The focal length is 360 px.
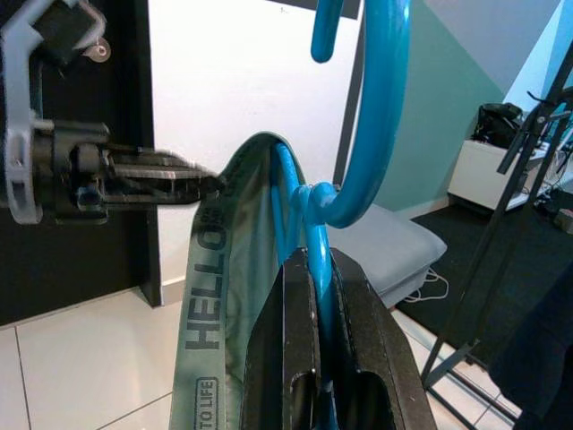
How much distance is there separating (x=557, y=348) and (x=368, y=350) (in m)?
0.712

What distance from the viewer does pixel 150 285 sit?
1.106 metres

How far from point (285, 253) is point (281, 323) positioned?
63mm

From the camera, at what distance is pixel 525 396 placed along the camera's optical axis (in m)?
0.636

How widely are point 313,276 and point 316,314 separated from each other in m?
0.012

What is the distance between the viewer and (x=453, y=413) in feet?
3.203

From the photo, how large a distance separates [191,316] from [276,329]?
98mm

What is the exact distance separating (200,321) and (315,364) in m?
0.104

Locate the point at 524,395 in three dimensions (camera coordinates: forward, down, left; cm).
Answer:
(63.6, 33.3, -41.8)

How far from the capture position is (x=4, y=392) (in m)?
0.916

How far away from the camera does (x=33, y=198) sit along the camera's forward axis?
0.634 ft

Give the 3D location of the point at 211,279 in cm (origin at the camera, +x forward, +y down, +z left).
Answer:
(17.0, 3.4, 3.6)

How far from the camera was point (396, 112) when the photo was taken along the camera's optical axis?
0.071 m

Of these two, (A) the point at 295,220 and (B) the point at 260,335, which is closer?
(B) the point at 260,335

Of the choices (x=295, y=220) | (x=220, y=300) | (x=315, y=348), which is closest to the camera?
(x=315, y=348)

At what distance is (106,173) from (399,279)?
0.918 m

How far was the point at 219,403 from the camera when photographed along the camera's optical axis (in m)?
0.131

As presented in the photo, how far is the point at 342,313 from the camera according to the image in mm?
74

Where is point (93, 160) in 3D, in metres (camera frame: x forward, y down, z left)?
(0.199, -0.025, 0.107)

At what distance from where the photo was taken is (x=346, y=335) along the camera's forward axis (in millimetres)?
70

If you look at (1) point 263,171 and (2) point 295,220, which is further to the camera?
(1) point 263,171

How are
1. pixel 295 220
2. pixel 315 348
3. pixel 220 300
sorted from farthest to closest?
pixel 220 300, pixel 295 220, pixel 315 348
